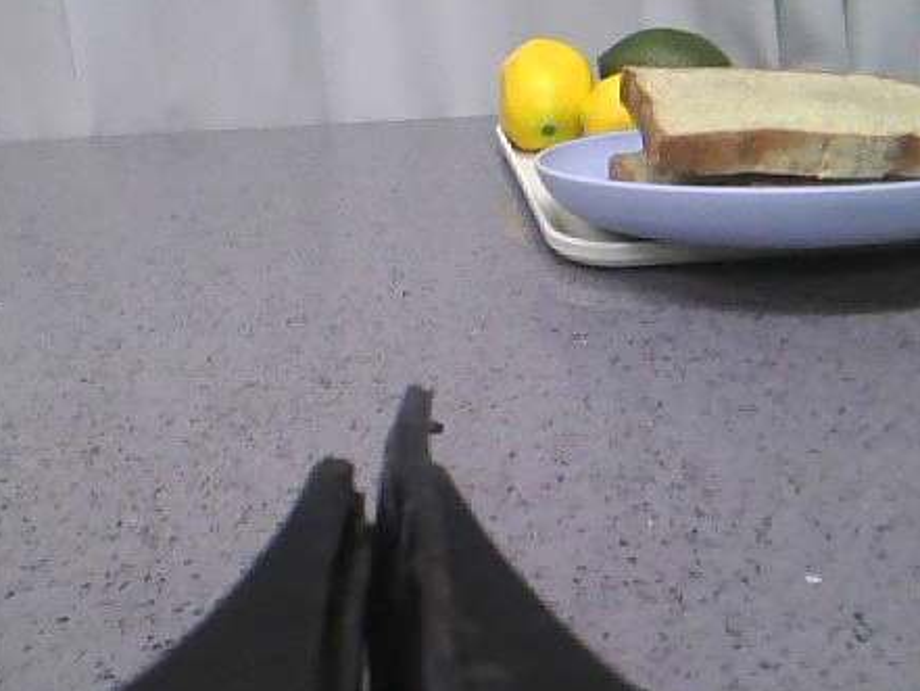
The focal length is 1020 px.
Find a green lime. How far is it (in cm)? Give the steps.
Pixel: (654, 46)
Edge pixels: (602, 55), (714, 44)
Apparent size = sqrt((714 - 602)^2 + (55 - 44)^2) = 113 px
Physical size ≈ 6.8 cm
Depth = focal length * physical size / apparent size = 1020 * 6.8 / 113 = 61.4 cm
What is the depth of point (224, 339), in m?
0.424
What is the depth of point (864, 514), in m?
0.288
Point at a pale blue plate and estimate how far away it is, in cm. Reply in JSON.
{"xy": [843, 213], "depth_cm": 38.2}
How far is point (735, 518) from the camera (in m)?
0.290
